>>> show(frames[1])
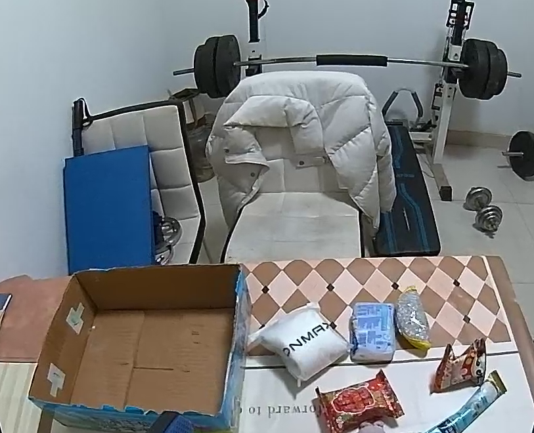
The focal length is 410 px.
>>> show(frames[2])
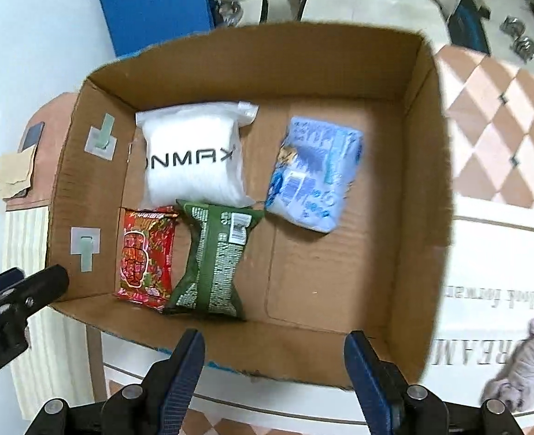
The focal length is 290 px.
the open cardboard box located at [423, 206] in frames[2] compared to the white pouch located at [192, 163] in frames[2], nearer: The open cardboard box.
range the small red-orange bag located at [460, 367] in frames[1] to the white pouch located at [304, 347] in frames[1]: 24.0 centimetres.
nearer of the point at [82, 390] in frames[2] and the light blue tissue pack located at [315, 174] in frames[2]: The light blue tissue pack located at [315, 174] in frames[2].
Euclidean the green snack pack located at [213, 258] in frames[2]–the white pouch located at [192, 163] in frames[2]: 8.7 centimetres.
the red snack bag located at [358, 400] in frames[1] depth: 52.1 centimetres.
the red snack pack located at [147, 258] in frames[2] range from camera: 26.0 centimetres.
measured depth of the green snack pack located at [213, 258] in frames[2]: 23.7 centimetres.
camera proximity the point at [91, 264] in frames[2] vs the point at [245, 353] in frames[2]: The point at [245, 353] in frames[2].
